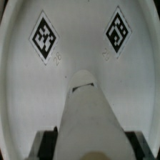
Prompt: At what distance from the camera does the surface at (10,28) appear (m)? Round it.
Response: 0.13

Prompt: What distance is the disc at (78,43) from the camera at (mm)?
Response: 139

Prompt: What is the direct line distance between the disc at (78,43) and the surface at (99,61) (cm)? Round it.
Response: 3

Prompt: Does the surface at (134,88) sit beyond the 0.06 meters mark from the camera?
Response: Yes

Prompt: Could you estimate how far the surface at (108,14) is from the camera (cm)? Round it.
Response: 14

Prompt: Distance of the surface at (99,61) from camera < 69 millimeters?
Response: No

